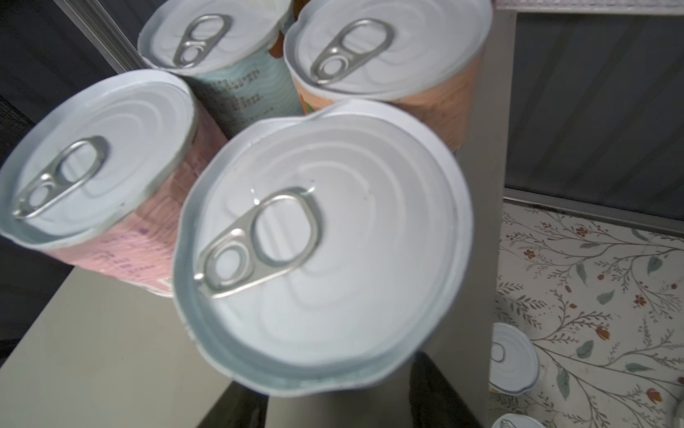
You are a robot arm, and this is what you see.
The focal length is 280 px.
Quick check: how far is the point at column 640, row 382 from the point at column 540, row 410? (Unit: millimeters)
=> ~131 millimeters
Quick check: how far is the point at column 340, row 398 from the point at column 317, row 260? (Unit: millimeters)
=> ~64 millimeters
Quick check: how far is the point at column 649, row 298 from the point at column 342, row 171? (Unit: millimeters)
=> ~558 millimeters
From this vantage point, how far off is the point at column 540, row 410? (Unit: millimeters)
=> ~364 millimeters
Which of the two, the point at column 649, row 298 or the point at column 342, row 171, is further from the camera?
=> the point at column 649, row 298
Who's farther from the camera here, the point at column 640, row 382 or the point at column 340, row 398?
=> the point at column 640, row 382
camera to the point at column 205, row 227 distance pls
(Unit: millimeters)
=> ~79 millimeters
